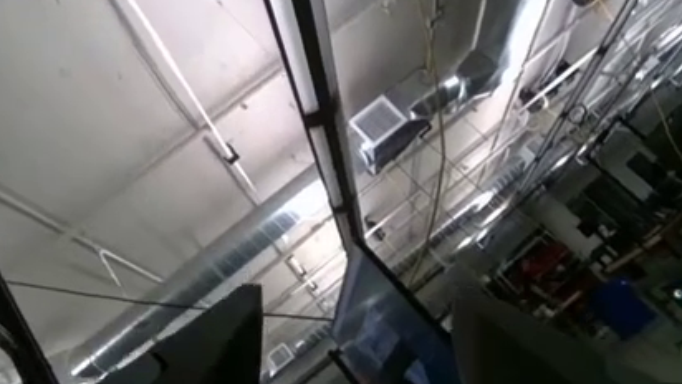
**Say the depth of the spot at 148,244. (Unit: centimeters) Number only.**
376.4

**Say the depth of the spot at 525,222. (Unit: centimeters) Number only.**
621.1

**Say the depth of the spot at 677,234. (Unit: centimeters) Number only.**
545.7

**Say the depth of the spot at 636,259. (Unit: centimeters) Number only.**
567.1

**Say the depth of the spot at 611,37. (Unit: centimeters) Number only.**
539.2

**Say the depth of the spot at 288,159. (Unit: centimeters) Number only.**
414.8

